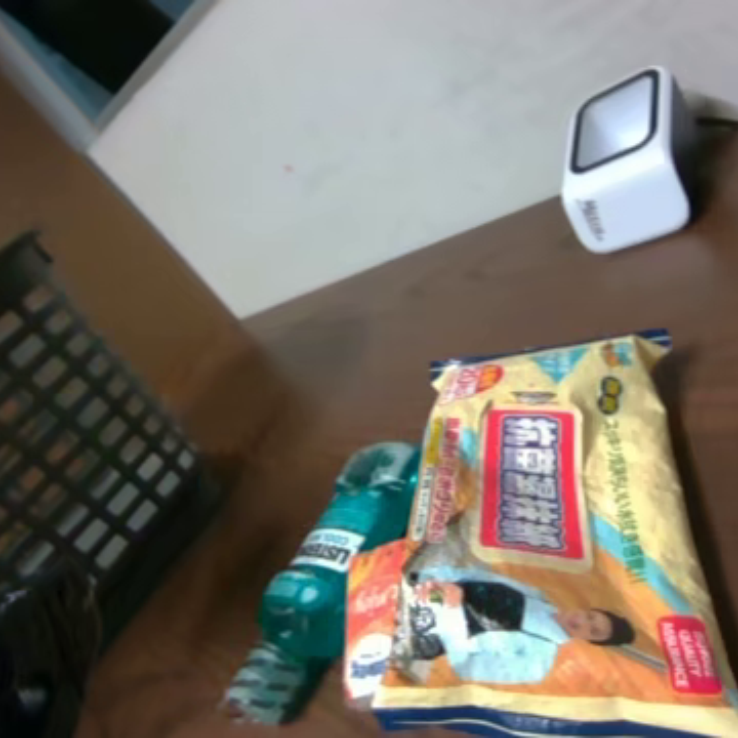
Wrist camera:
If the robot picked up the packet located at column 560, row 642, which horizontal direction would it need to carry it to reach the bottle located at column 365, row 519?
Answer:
left
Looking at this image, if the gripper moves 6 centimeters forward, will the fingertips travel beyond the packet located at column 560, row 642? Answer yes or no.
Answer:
no
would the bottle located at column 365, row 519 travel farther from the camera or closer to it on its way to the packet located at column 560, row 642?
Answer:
closer
